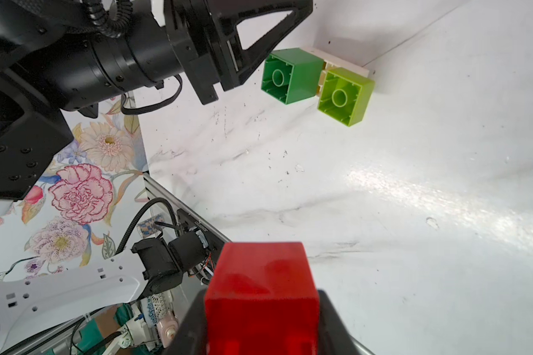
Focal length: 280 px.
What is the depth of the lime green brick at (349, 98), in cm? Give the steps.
True size ≈ 3.6 cm
Edge pixels: (322, 88), (367, 105)
Size in pixels = √((367 − 322)² + (105 − 88)²) = 48 px
Distance = focal length × true size ÷ size in pixels = 280 × 3.6 ÷ 48 = 21.0 cm
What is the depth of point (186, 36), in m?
0.175
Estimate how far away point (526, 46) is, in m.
0.163
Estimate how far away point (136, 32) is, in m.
0.191
